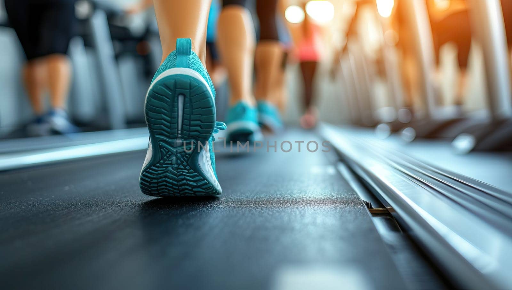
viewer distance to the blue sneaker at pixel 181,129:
29 inches
